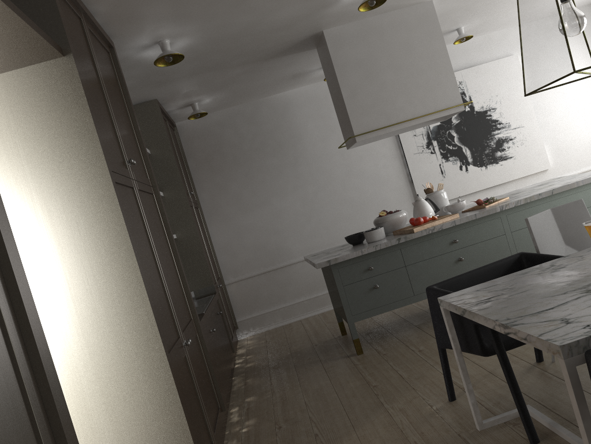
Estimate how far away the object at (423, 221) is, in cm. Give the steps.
Edges: (409, 222), (437, 219)
Physical size ≈ 20.6 cm
Size in the image = √((437 − 409)² + (222 − 219)²) = 28 px
Focal length ≈ 510 px
Distance from the camera = focal length × physical size ÷ size in the image = 510 × 20.6 ÷ 28 = 375.2 cm
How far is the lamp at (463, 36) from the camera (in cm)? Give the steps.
Edges: (453, 44), (473, 35)
Physical size ≈ 21.2 cm
Size in the image = √((473 − 453)² + (44 − 35)²) = 22 px
Distance from the camera = focal length × physical size ÷ size in the image = 510 × 21.2 ÷ 22 = 491.5 cm
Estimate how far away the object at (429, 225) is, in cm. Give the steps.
Edges: (393, 234), (459, 216)
Physical size ≈ 50.7 cm
Size in the image = √((459 − 393)² + (234 − 216)²) = 68 px
Distance from the camera = focal length × physical size ÷ size in the image = 510 × 50.7 ÷ 68 = 380.2 cm
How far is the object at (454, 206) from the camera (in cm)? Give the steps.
Edges: (446, 211), (465, 199)
Physical size ≈ 17.9 cm
Size in the image = √((465 − 446)² + (211 − 199)²) = 22 px
Distance from the camera = focal length × physical size ÷ size in the image = 510 × 17.9 ÷ 22 = 415.0 cm
